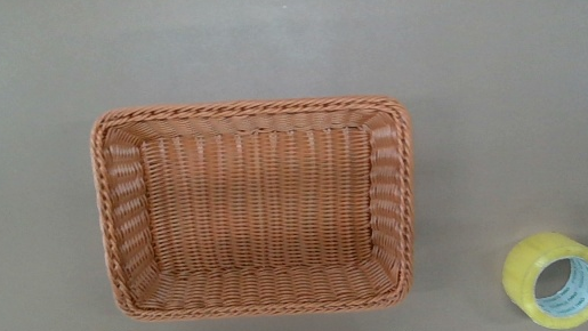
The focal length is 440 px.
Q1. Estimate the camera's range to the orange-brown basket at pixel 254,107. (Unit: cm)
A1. about 46.8 centimetres

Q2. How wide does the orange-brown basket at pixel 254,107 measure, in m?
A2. about 0.244 metres

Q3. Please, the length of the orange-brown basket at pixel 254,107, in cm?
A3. about 34.3 centimetres

